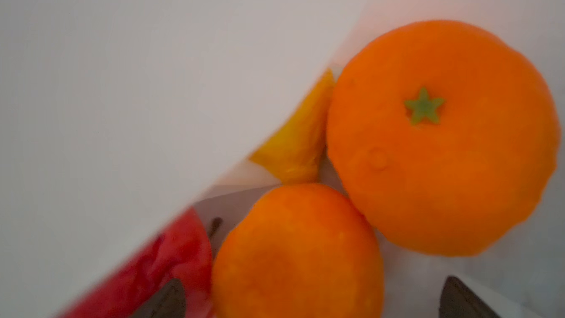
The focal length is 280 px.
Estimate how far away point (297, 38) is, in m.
0.162
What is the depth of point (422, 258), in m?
0.114
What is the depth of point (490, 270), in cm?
10.6
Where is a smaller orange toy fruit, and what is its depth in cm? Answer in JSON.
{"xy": [291, 244], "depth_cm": 9.4}
